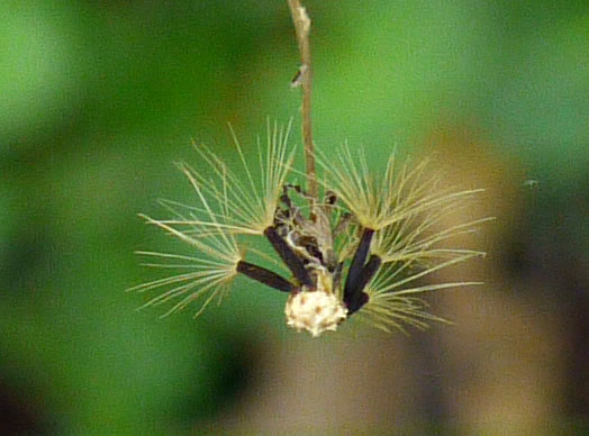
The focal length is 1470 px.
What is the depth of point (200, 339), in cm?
10.3
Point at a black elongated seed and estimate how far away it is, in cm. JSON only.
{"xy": [358, 265], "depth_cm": 7.4}
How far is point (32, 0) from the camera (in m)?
0.092
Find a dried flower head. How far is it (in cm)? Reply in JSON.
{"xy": [316, 236], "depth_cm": 7.3}
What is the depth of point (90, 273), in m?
0.100
